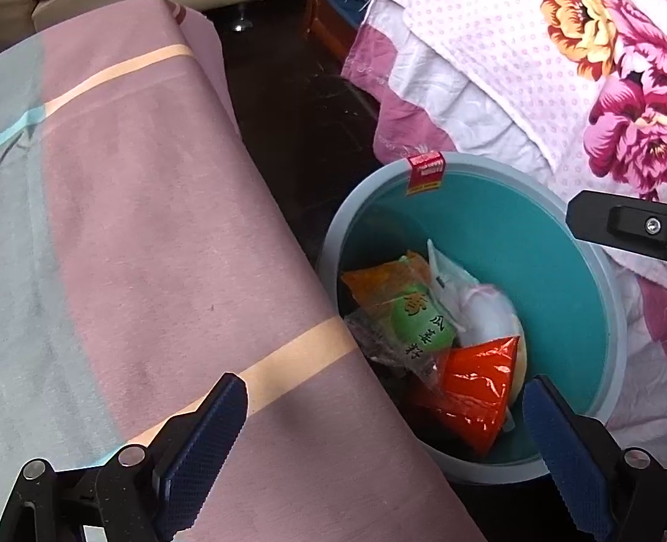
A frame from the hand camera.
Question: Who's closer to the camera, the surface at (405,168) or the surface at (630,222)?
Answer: surface at (630,222)

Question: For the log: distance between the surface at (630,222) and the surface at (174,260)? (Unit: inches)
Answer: 6.8

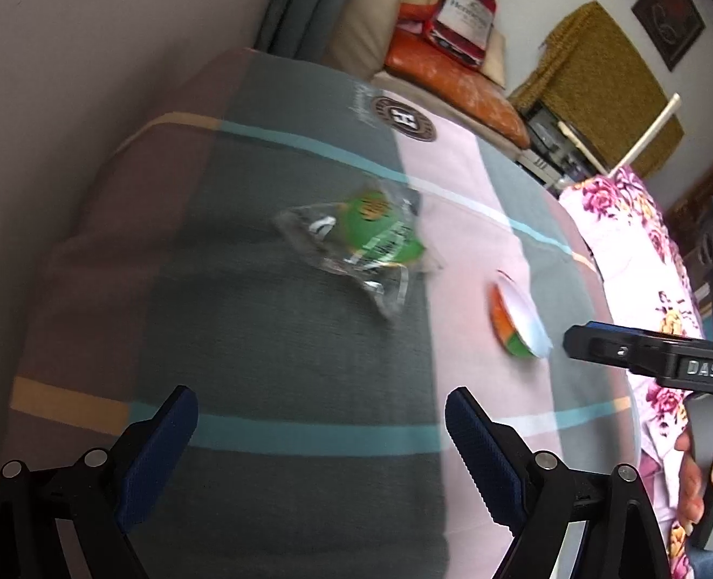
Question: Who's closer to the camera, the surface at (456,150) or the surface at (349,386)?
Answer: surface at (349,386)

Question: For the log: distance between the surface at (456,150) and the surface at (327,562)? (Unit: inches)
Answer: 15.6

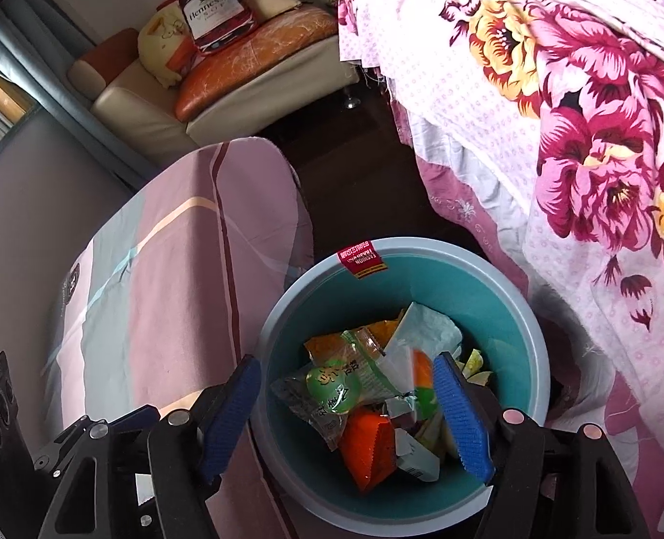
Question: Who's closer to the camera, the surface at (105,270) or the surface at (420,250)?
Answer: surface at (420,250)

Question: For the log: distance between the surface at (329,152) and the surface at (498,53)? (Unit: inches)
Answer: 36.7

